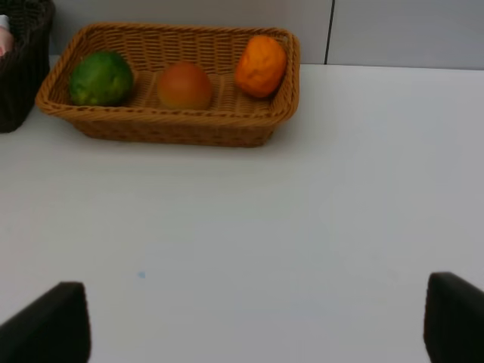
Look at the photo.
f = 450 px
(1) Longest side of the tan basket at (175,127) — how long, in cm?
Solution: around 30.1 centimeters
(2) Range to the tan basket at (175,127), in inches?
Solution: That's 20.5 inches.
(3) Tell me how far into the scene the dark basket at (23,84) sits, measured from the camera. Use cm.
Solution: 57.4 centimeters or so.
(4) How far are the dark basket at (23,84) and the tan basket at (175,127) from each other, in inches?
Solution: The distance is about 8.3 inches.
